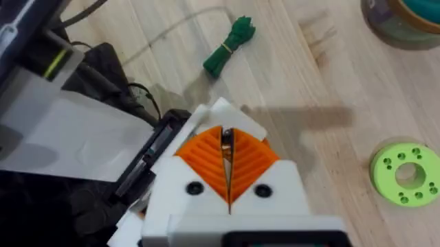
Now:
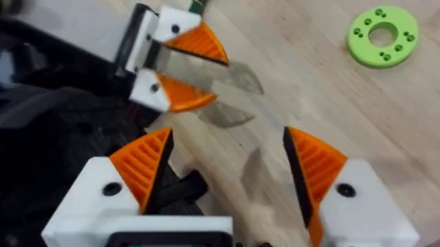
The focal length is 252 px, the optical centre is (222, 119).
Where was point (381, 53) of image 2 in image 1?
[400, 193]
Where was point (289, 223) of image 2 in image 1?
out of view
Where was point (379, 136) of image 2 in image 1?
out of view
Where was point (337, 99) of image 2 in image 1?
[339, 213]
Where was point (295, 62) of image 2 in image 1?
[311, 160]
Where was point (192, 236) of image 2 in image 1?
on the gripper
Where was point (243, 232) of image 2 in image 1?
out of view
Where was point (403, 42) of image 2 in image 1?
[425, 191]
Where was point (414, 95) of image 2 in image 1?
[411, 237]
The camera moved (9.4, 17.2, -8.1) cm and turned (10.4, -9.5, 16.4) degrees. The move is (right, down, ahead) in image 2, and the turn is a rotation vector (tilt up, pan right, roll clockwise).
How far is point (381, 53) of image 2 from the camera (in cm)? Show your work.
Match in image 1: (400, 193)
Lens distortion: small
Corrected for the turn = (400, 193) rotated by (-10.4, 9.5, -16.4) degrees = (511, 188)
Disparity in y = 188 - 53 = 135 px
Pixels from centre = 188 - 119 = 69 px
Depth = (focal length * move down - pixels from centre * move ahead) / disparity = (252 * 17.2 - 69 * (-8.1)) / 135 = (4334.4 - (-558.9)) / 135 = 4893.3 / 135 = 36.2 cm
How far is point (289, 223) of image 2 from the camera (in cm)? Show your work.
Match in image 1: out of view, so can't triangulate
Estimated depth ~ 40.8 cm
